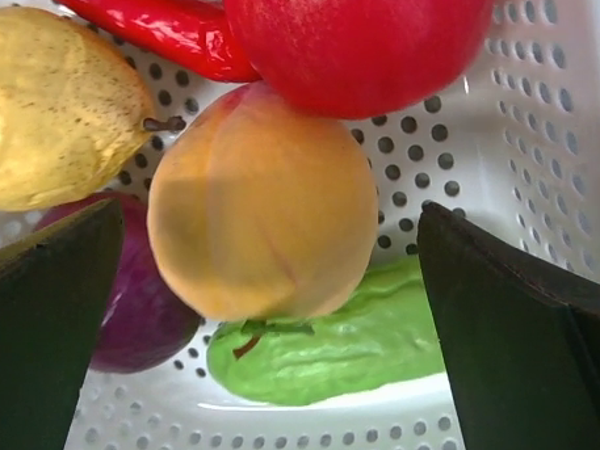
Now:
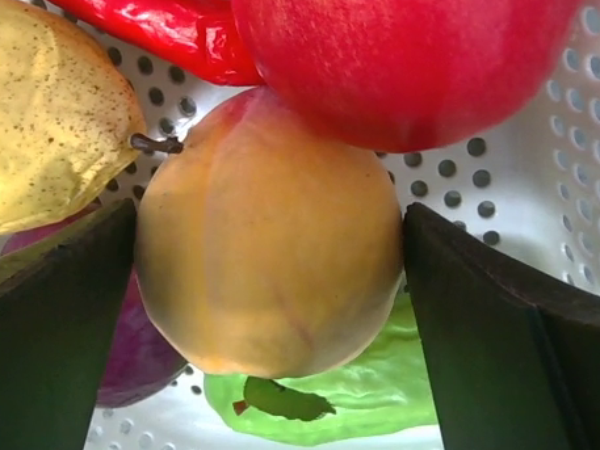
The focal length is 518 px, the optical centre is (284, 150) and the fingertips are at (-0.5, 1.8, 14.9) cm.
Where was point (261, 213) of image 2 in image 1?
[253, 171]
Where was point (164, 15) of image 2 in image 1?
[172, 22]
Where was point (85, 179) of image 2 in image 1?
[105, 156]
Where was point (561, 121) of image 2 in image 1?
[504, 103]
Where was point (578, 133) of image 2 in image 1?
[515, 109]
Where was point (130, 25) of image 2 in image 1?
[144, 32]
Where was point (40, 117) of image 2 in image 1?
[70, 101]
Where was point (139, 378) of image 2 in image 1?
[155, 340]
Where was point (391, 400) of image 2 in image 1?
[370, 352]
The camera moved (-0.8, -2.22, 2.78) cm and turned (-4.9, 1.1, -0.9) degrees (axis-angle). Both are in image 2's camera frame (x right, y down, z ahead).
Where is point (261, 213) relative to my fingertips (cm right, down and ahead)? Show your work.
Match in image 1: (253, 171)
Lens distortion: small
With the camera's turn undone = (253, 171) rotated by (4.9, -1.1, 0.9) degrees = (243, 126)
Disparity in y = 126 - 213 = -87 px
Pixels from centre = 126 - 150 = -24 px
Depth = (focal length * move down - pixels from centre * move ahead) / disparity = (518 * (-2.22) - (-24) * 2.78) / (-87) = (-1149.96 - (-66.72)) / (-87) = -1083.24 / (-87) = 12.5 cm
Right of the camera = (x - centre x) * depth / focal length = (261 - 284) * 12.5 / 518 = -0.6 cm
Down from the camera = (y - centre y) * depth / focal length = (213 - 150) * 12.5 / 518 = 1.5 cm
From the fingertips = (right, down, depth) - fingertips = (-0.6, 1.5, 12.5) - (-0.5, 1.8, 14.9) = (-0.1, -0.3, -2.4) cm
Would closing now pinch that exact spot? no
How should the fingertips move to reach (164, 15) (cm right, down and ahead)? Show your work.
Match in image 1: (172, 22)
Lens distortion: small
With the camera's turn undone = (172, 22) rotated by (4.9, -1.1, 0.9) degrees = (161, -29)
Disparity in y = -29 - 15 = -44 px
Pixels from centre = -29 - 150 = -179 px
Depth = (focal length * move down - pixels from centre * move ahead) / disparity = (518 * (-2.22) - (-179) * 2.78) / (-44) = (-1149.96 - (-497.62)) / (-44) = -652.34 / (-44) = 14.8 cm
Right of the camera = (x - centre x) * depth / focal length = (164 - 284) * 14.8 / 518 = -3.4 cm
Down from the camera = (y - centre y) * depth / focal length = (15 - 150) * 14.8 / 518 = -3.9 cm
From the fingertips = (right, down, depth) - fingertips = (-3.4, -3.9, 14.8) - (-0.5, 1.8, 14.9) = (-2.9, -5.7, -0.1) cm
Would closing now pinch that exact spot? no
